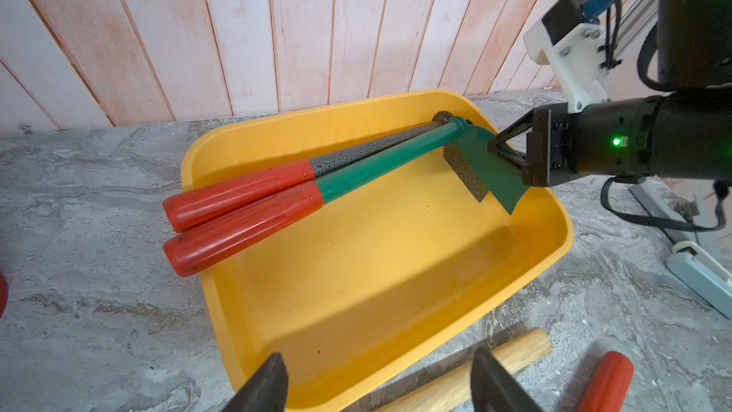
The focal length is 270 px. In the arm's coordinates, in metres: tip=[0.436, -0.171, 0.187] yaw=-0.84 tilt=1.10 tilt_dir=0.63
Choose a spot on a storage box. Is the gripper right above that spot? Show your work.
Storage box: at (374, 286)
Going straight down, the gripper lands at: (345, 386)
Offset right in the picture ≈ 0.030 m
Offset up in the picture ≈ 0.086 m
Picture right, in the arm's axes = (cos(yaw), sin(yaw)) = (cos(-0.84), sin(-0.84)) = (0.667, -0.745)
Picture up, in the arm's axes = (-sin(yaw), cos(yaw)) = (0.745, 0.667)
Move = offset right · picture right + offset up · picture up = 0.030 · (0.667, -0.745) + 0.086 · (0.745, 0.667) = (0.084, 0.035) m
Target = tip + move = (0.436, -0.171) + (0.084, 0.035) = (0.520, -0.136) m
Length of the move = √(0.084² + 0.035²) = 0.091 m
Lined up (within 0.02 m)? 0.091 ≥ 0.02, so no
